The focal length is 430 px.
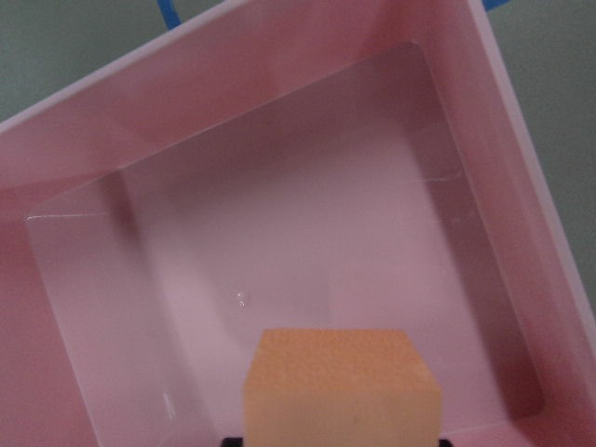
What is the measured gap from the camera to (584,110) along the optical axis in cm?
22.4

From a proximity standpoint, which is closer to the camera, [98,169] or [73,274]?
[98,169]

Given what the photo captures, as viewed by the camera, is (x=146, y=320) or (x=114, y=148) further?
(x=146, y=320)

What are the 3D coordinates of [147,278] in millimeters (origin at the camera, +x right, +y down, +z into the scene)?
(-105, 40, 299)

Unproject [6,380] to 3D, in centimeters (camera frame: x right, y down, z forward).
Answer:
(-19.0, 10.3, 27.9)

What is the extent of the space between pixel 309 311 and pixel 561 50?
0.201 m

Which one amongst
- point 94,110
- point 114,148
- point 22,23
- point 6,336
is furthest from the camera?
point 22,23

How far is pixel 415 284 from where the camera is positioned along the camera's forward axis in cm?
25.1

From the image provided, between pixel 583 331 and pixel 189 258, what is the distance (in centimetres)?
22.4

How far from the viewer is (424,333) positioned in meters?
0.252

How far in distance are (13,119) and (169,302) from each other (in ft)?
0.491

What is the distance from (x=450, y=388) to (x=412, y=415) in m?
0.171

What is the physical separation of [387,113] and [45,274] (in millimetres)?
273

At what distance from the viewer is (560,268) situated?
14.0 cm

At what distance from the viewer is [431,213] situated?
24.6 cm

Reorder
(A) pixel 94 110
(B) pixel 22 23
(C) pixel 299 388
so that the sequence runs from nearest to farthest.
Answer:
(C) pixel 299 388
(A) pixel 94 110
(B) pixel 22 23

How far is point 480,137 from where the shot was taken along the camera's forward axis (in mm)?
196

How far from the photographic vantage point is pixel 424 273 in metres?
0.249

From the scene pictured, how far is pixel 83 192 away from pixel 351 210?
19.3 centimetres

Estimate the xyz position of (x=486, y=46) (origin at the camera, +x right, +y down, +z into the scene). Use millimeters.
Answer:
(61, -57, 139)

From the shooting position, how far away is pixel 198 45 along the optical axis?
179mm

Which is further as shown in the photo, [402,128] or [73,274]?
[73,274]

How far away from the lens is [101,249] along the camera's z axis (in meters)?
0.307
